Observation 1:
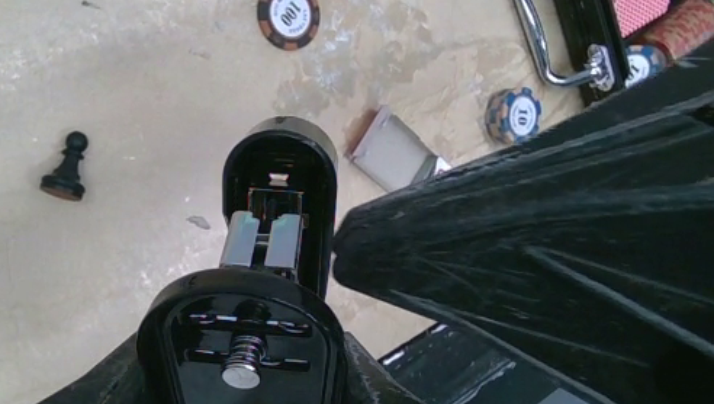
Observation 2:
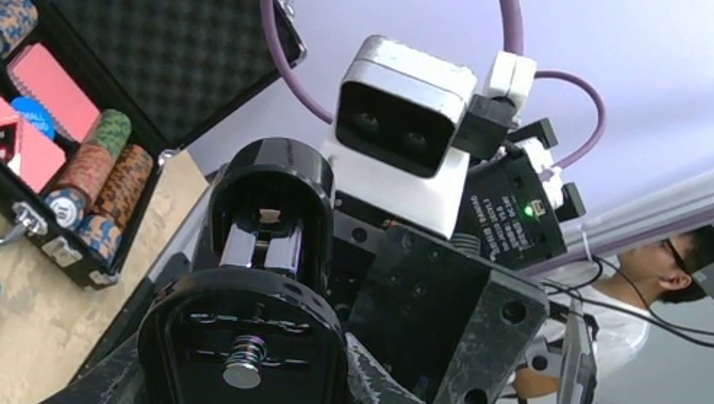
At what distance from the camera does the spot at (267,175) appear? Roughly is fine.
Around 139 millimeters.
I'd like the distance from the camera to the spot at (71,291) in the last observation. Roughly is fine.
Around 552 millimeters.
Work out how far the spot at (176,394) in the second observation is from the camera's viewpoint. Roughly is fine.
Around 118 millimeters.
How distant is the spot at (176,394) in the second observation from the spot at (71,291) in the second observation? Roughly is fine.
Around 494 millimeters.
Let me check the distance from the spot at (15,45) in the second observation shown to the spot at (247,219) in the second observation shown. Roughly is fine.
Around 527 millimeters.
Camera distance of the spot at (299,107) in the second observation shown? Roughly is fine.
Around 836 millimeters.
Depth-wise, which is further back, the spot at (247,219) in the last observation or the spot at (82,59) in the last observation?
The spot at (82,59) in the last observation.
